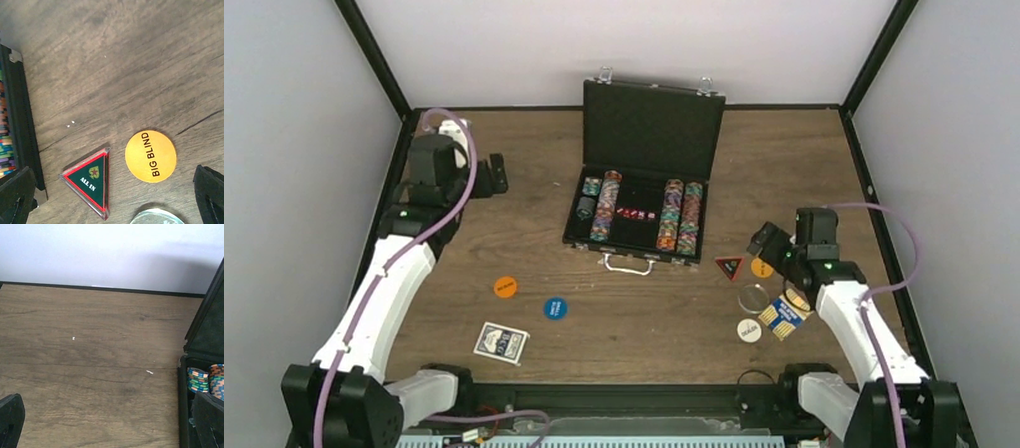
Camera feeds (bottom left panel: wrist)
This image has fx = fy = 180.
* **the case at (217, 355) left-right offset from the fingertips:** 22cm right
* **the case at (217, 355) offset from the fingertips along pointing direction:** 25cm
